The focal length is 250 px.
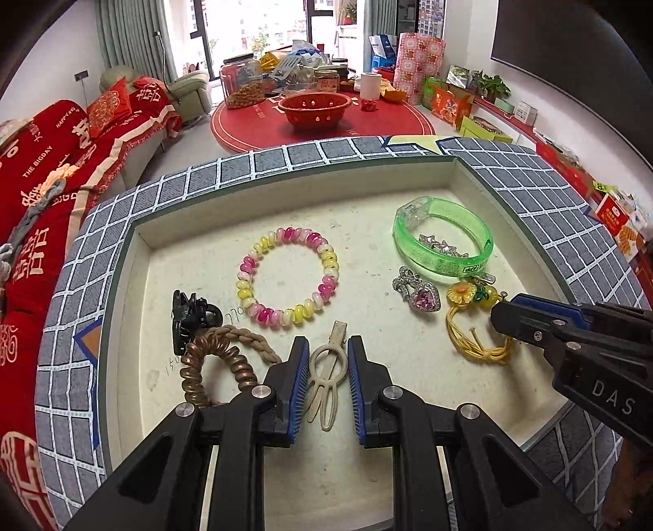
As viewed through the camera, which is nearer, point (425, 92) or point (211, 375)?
point (211, 375)

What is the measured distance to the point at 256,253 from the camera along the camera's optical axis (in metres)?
0.161

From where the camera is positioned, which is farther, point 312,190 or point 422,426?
point 312,190

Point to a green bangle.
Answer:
(443, 249)

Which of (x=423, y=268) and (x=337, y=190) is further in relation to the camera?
(x=337, y=190)

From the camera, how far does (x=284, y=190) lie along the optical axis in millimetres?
178

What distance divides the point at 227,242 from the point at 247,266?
4.0cm

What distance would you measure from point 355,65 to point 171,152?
270.1 centimetres

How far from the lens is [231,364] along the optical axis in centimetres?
11.7

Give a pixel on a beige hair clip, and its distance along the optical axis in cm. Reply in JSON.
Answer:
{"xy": [327, 376], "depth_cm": 12.0}

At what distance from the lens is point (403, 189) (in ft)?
0.672

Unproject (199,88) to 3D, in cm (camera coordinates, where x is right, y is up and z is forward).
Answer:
(-107.9, 158.8, 142.7)

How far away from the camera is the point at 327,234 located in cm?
17.7

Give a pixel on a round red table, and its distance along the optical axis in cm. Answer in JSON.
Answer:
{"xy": [255, 126], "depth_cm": 58.8}

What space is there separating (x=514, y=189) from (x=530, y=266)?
0.148 m

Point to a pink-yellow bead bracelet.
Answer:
(288,282)

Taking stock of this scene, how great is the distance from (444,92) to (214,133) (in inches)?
77.43

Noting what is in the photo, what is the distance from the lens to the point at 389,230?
0.180 meters

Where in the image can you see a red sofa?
[61,159]

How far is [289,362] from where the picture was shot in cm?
9.9

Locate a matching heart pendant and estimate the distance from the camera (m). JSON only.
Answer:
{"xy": [423, 296], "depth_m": 0.137}

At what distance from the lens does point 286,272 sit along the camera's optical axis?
0.521 ft

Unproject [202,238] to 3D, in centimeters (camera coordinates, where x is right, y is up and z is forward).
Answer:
(-10.1, 3.3, 18.0)
